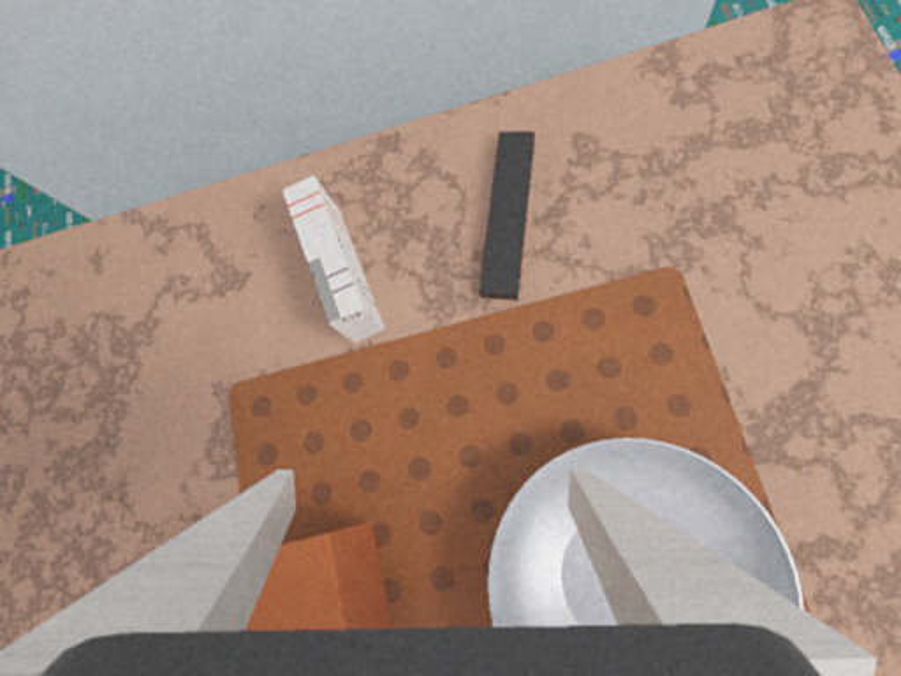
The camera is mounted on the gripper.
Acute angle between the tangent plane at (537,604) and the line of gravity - 63 degrees
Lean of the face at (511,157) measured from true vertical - 90 degrees
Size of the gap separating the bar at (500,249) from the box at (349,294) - 0.071 m
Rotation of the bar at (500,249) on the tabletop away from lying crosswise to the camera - 83 degrees
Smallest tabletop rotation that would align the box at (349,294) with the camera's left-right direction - 68 degrees
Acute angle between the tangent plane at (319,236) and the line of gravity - 90 degrees
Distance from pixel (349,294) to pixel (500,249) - 0.109 m
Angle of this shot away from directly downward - 17 degrees
